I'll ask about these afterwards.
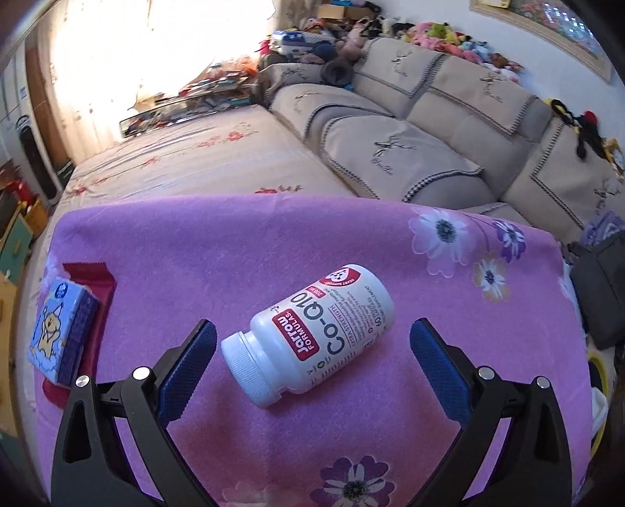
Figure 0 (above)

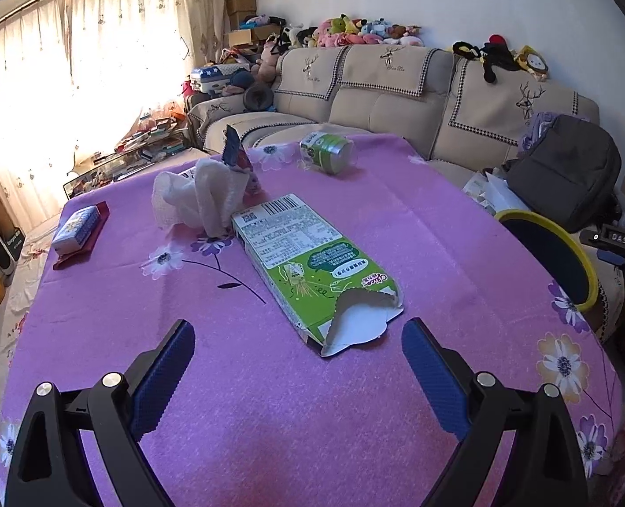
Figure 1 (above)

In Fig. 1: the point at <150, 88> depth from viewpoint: 1938 mm.
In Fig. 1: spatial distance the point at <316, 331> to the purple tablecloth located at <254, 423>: 72 mm.
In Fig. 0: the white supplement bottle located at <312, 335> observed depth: 99 mm.
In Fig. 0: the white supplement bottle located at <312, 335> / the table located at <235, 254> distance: 92 mm.
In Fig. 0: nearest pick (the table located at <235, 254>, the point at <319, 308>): The point at <319, 308>.
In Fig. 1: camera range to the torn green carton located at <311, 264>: 211 mm.
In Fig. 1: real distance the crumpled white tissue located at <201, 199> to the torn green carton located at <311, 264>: 130 mm.
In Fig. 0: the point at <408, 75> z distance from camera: 1099 mm.
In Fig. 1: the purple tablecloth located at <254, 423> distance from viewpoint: 139 mm.
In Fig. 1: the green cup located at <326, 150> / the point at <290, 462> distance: 349 mm.
